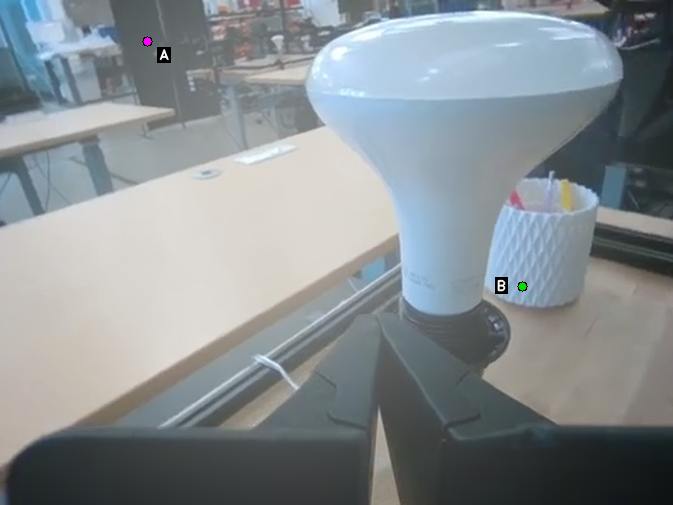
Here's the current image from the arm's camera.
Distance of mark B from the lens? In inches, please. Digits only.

20.7

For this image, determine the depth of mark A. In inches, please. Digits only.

140.5

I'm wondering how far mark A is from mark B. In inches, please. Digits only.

152.7

